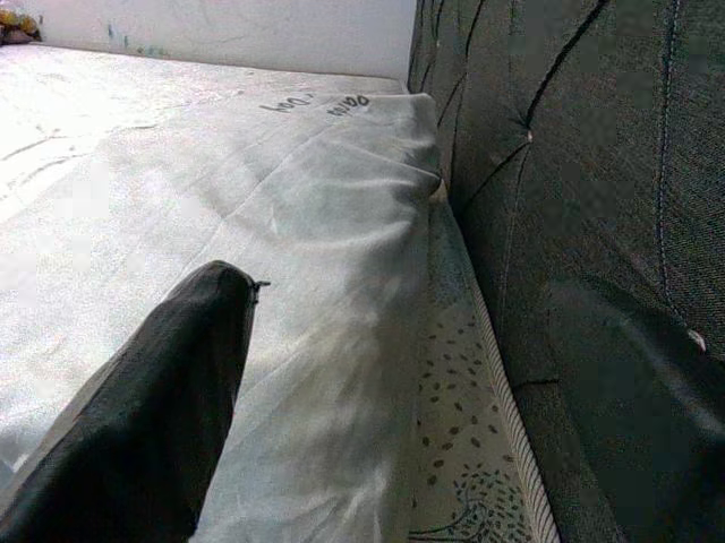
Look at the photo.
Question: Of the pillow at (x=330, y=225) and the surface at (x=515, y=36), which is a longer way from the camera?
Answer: The surface at (x=515, y=36).

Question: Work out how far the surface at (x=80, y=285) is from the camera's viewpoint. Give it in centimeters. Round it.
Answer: 22 cm.

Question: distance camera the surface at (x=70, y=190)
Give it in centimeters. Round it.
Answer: 28 cm.

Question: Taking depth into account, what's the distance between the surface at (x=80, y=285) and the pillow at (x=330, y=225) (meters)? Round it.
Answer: 0.13 m.

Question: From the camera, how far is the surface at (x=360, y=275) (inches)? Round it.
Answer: 10 in.

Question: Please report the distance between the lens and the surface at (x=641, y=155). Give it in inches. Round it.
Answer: 9 in.

